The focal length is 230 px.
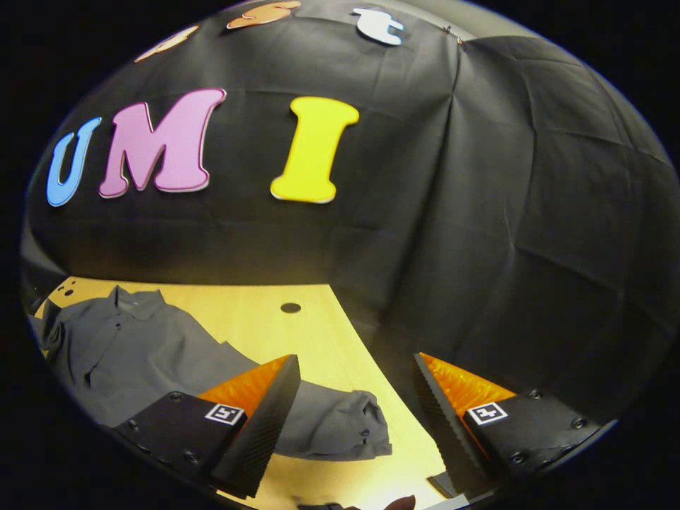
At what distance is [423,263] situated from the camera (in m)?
0.584

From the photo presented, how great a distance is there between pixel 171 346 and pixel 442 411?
0.436 metres

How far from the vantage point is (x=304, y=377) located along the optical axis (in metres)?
0.320

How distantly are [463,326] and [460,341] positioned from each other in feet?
0.156

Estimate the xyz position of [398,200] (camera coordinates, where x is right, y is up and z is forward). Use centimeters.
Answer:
(16.3, 17.7, 61.2)

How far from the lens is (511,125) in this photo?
361mm

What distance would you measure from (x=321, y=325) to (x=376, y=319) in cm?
29.1

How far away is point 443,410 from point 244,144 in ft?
1.866

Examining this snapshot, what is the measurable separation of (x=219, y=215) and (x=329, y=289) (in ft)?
1.238

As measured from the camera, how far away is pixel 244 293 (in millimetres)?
566

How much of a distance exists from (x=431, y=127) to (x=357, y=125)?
235 mm

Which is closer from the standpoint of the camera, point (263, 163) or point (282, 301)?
point (263, 163)

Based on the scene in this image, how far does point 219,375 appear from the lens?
28.5 centimetres

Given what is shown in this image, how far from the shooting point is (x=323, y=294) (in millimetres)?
617

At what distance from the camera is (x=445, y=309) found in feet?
1.717

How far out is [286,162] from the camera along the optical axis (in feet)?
1.572

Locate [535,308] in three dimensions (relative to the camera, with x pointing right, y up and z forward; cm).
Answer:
(41.3, -12.7, 34.0)

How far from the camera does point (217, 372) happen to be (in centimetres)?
28.9

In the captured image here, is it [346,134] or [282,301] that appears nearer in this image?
[346,134]

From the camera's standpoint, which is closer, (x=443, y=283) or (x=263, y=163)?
(x=263, y=163)

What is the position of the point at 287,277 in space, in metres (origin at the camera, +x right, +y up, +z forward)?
(-0.150, -0.072, 0.642)
